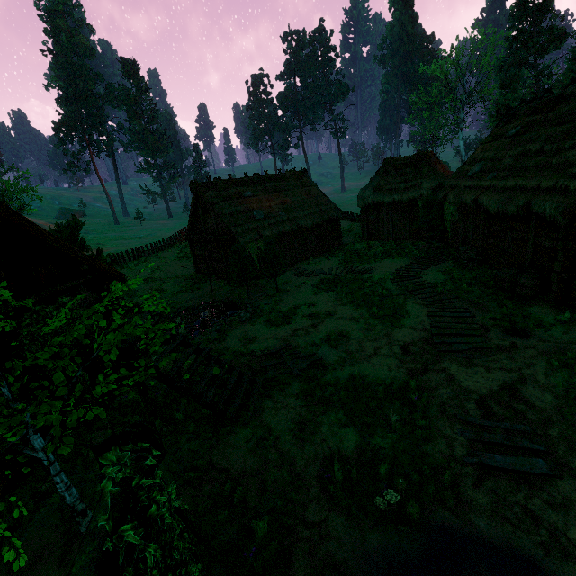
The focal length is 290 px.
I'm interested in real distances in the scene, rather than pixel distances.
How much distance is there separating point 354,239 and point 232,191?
471 inches

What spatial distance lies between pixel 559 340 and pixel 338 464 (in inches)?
304

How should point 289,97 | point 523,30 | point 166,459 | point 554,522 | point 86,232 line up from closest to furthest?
point 554,522
point 166,459
point 523,30
point 86,232
point 289,97

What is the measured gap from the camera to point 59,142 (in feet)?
185

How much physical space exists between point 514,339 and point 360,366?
4.85 meters

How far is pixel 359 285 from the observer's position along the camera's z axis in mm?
15766

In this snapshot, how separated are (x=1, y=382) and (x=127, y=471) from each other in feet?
9.75

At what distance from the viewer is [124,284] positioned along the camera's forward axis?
4.35 m

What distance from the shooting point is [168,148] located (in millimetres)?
67062

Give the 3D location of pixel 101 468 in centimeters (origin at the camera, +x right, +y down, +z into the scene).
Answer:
(-142, 137, 219)

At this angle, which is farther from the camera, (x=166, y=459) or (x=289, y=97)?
(x=289, y=97)

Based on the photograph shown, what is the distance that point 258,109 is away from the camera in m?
68.4

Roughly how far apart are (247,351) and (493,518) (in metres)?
7.43

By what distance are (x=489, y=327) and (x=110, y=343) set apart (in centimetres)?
1099

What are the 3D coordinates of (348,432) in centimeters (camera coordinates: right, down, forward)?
(134, 318, 634)

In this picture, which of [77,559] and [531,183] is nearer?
[77,559]

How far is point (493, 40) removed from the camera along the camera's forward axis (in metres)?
44.2

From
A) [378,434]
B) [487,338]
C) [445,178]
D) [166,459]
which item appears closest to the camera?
[378,434]

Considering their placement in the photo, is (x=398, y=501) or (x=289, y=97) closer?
(x=398, y=501)

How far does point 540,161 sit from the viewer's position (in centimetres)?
1211

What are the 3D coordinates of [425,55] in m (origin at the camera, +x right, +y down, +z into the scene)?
(30.05, -50.94, 63.06)

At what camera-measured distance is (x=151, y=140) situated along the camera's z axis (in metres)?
62.6

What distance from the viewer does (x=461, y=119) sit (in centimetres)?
5341
